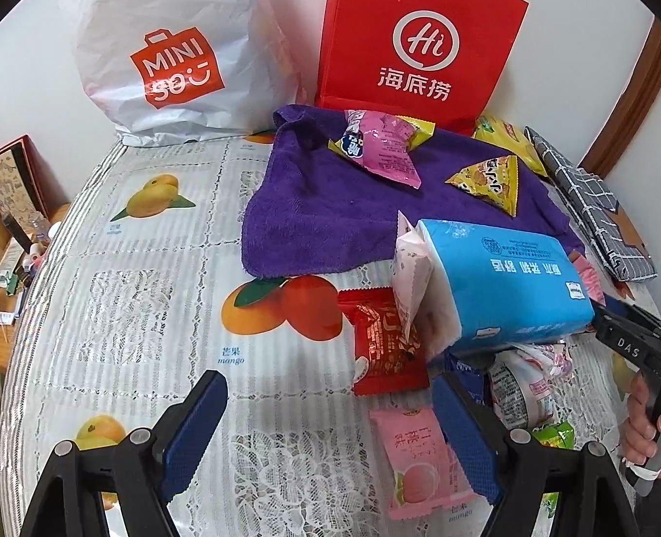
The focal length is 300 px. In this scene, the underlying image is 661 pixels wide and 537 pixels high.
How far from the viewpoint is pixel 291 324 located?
19.5 centimetres

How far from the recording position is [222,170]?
0.287 m

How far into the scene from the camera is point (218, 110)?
293mm

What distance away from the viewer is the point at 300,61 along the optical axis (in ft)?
1.202

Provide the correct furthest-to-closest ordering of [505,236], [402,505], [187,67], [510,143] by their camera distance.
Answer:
[510,143] → [187,67] → [505,236] → [402,505]

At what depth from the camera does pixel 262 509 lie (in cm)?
11.7

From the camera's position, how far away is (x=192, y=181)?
10.73 inches

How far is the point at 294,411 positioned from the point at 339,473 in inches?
1.76

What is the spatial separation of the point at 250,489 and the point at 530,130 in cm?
69.9

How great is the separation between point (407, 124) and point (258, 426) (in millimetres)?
298

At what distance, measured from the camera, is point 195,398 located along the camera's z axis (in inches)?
3.32

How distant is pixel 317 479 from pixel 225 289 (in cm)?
13.9

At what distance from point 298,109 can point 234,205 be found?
0.146 m

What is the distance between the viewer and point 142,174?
0.274 meters

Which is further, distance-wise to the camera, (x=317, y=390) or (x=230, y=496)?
(x=317, y=390)

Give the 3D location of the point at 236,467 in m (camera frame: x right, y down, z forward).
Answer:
(-0.052, 0.108, 0.132)

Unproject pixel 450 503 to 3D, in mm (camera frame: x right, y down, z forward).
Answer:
(66, 125, 115)

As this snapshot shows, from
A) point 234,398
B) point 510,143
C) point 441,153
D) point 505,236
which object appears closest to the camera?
point 234,398

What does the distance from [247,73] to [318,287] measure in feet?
0.792

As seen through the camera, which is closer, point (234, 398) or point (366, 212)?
point (234, 398)

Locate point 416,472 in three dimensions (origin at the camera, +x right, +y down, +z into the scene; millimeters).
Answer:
(44, 103, 122)

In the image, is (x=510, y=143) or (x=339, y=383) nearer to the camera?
(x=339, y=383)

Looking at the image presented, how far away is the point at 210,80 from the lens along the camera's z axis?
255mm
